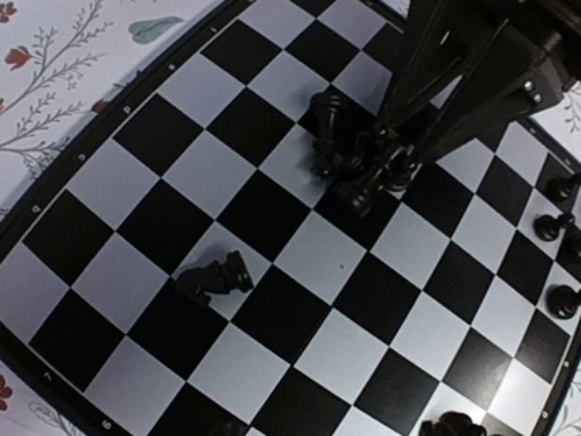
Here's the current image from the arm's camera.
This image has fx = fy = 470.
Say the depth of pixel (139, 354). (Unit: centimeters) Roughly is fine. The depth is 18 cm.
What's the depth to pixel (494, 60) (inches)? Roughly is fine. Somewhere near 6 in.
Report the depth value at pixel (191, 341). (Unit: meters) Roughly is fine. Roughly 0.19 m.
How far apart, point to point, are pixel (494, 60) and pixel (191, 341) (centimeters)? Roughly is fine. They're about 17 cm apart.
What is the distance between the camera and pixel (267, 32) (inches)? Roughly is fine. Close to 9 in.
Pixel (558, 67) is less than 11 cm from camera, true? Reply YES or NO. NO
